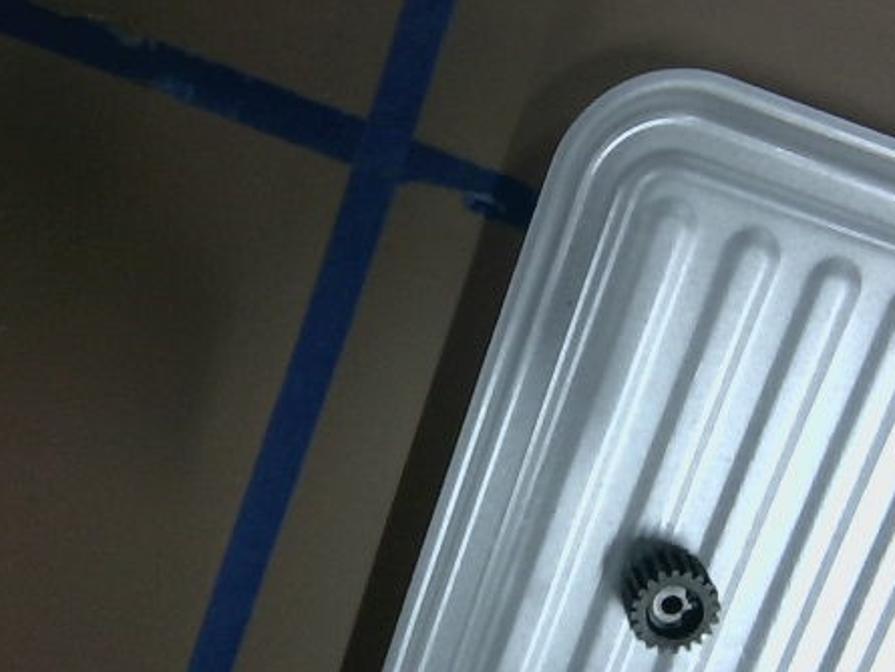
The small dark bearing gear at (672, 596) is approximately 2 cm in width.
